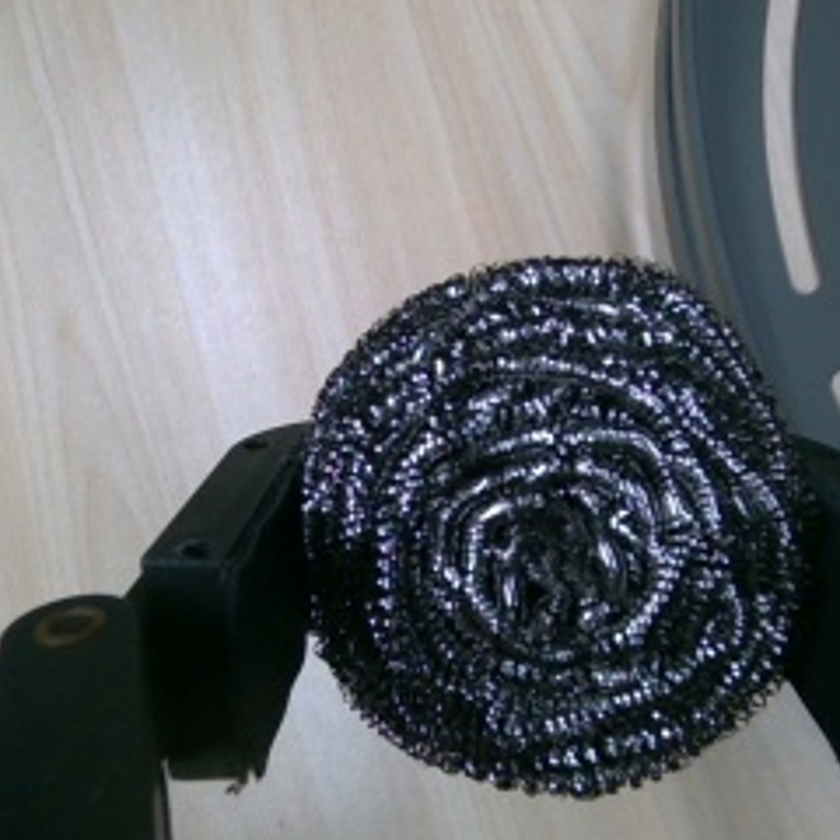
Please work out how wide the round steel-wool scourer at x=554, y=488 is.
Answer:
Approx. 4.5 cm.
